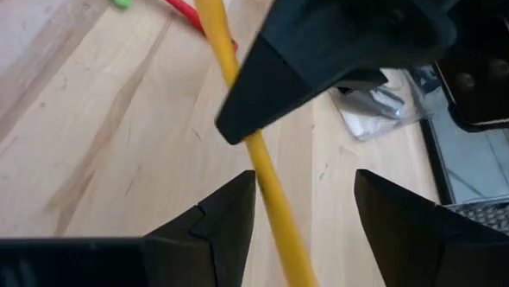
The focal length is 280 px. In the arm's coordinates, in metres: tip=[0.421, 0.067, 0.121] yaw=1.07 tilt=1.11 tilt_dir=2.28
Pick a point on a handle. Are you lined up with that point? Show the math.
Handle: pixel (250, 149)
Spot straight below the gripper: (185, 247)
Error right in the picture ≈ -0.023 m, after correcting for the viewing angle (in raw pixels, the point is right of the landing spot)
Error up in the picture ≈ 0.009 m
Picture right, in the arm's axes = (cos(yaw), sin(yaw)) = (cos(1.07), sin(1.07)) = (0.480, 0.877)
Picture up, in the arm's axes = (-sin(yaw), cos(yaw)) = (-0.877, 0.480)
Move = error right · picture right + error up · picture up = -0.023 · (0.480, 0.877) + 0.009 · (-0.877, 0.480) = (-0.019, -0.016) m
New position = tip + move = (0.421, 0.067) + (-0.019, -0.016) = (0.402, 0.051) m
Distance to move = √((-0.019)² + (-0.016)²) = 0.025 m
Lined up (within 0.02 m)? 0.025 ≥ 0.02, so no
